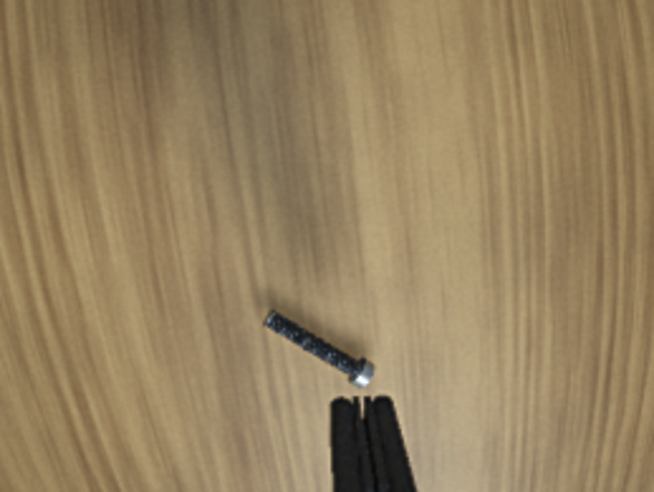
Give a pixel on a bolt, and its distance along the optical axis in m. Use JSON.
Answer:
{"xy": [321, 349], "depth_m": 0.162}

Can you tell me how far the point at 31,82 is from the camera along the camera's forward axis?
140mm

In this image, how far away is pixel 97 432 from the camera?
0.561ft

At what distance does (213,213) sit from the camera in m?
0.155

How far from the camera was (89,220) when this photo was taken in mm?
152

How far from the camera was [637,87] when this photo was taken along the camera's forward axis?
157 mm

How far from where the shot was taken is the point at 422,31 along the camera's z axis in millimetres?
147

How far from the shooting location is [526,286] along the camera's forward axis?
170 millimetres
